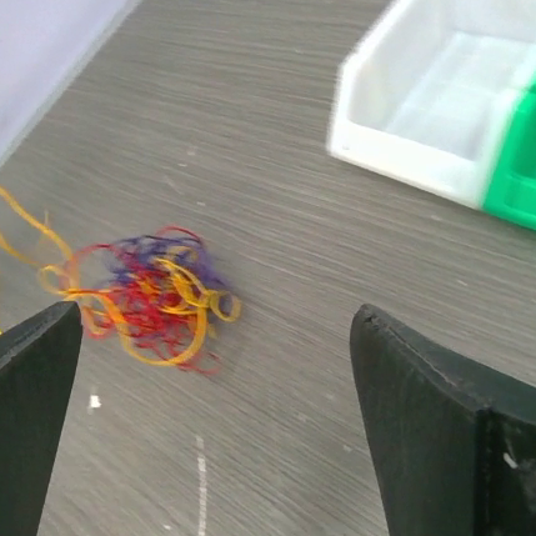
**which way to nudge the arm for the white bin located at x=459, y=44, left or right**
Right

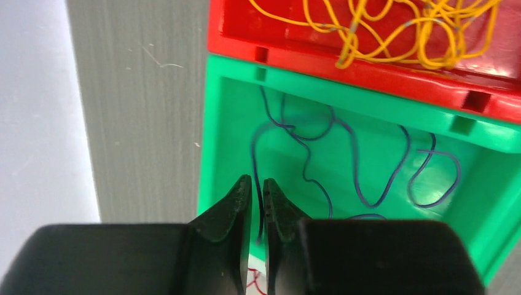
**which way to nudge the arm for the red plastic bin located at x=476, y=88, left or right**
Right

